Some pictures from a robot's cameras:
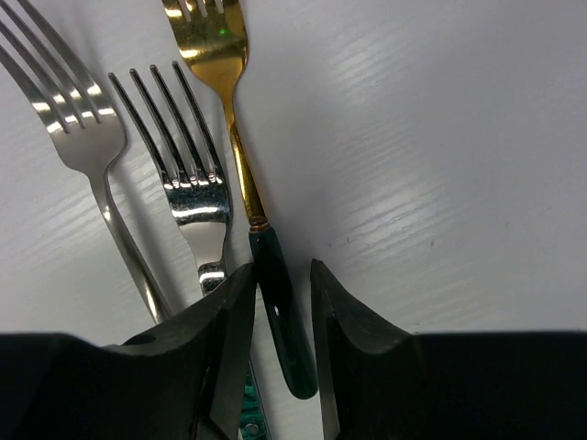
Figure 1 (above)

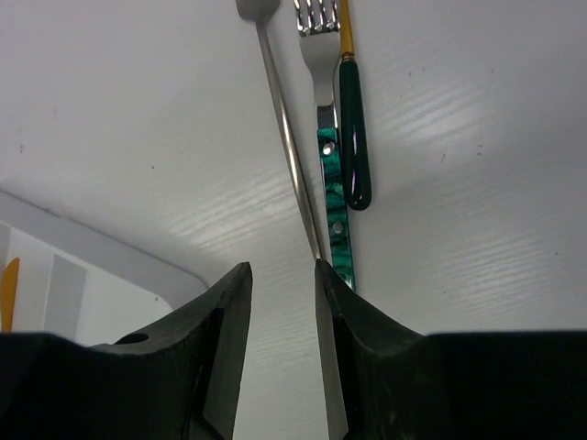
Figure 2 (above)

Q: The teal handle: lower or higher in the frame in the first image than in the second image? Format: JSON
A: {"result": "lower"}
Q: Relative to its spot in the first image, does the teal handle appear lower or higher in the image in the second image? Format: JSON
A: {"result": "higher"}
